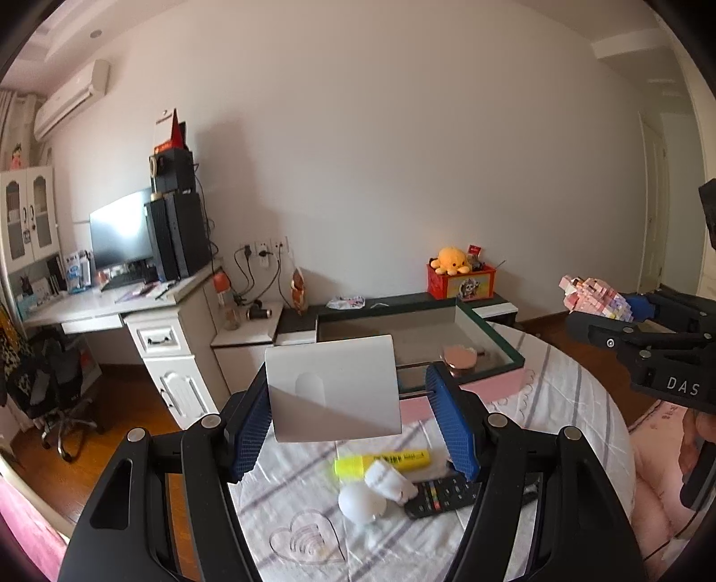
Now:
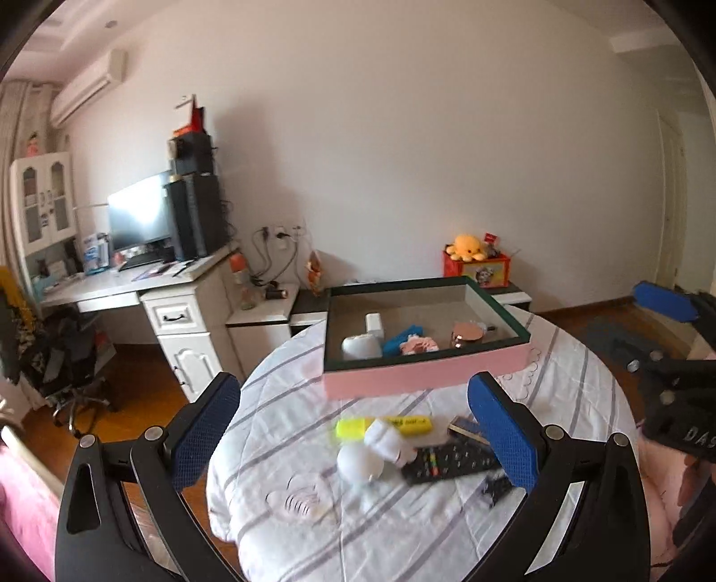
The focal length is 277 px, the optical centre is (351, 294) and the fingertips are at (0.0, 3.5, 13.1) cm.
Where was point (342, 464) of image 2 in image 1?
[344, 504]
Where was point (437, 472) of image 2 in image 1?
[438, 506]
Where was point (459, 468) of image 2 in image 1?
[460, 501]
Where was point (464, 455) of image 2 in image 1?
[464, 487]
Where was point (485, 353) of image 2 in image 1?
[480, 381]
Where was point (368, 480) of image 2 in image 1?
[371, 519]
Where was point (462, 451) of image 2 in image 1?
[462, 483]
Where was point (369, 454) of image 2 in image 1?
[371, 494]
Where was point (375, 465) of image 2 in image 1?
[377, 504]
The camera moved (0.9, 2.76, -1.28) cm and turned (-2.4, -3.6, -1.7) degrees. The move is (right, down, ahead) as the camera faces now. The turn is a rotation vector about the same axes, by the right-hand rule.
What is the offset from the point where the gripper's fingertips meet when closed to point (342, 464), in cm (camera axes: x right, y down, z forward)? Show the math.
Match in image 1: (344, 504)
Lens distortion: too large to triangulate
Depth ≈ 21.1 cm
Right of the camera ≈ -0.8 cm
Down from the camera ≈ 15.0 cm
Offset = (right, down, depth) - fingertips = (-0.8, 15.0, 21.1) - (0.0, 3.5, 13.1) = (-0.8, 11.5, 8.0) cm
Would the fingertips close on that exact spot? no
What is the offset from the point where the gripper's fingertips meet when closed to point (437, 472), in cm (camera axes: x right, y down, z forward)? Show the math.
Match in image 1: (438, 506)
Lens distortion: too large to triangulate
Depth ≈ 20.7 cm
Right of the camera ≈ 7.9 cm
Down from the camera ≈ 16.5 cm
Offset = (right, down, depth) - fingertips = (7.9, 16.5, 20.7) - (0.0, 3.5, 13.1) = (7.9, 13.0, 7.6) cm
Would the fingertips close on that exact spot? no
